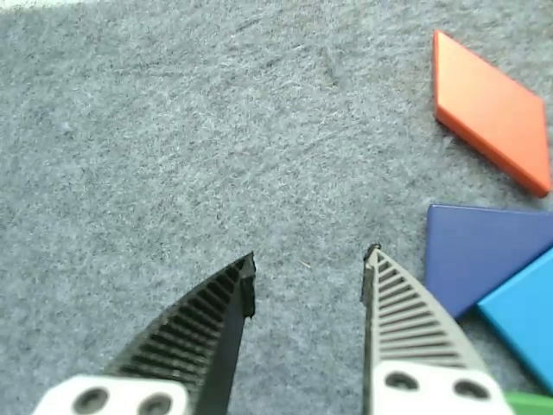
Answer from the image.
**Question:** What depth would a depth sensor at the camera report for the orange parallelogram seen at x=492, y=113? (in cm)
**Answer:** about 14.0 centimeters

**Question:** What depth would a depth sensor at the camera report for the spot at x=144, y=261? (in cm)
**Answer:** about 17.3 centimeters

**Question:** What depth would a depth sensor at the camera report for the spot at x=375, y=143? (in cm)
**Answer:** about 15.9 centimeters

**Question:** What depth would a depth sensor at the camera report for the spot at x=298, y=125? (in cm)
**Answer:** about 16.9 centimeters

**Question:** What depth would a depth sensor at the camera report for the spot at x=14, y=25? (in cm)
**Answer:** about 23.4 centimeters

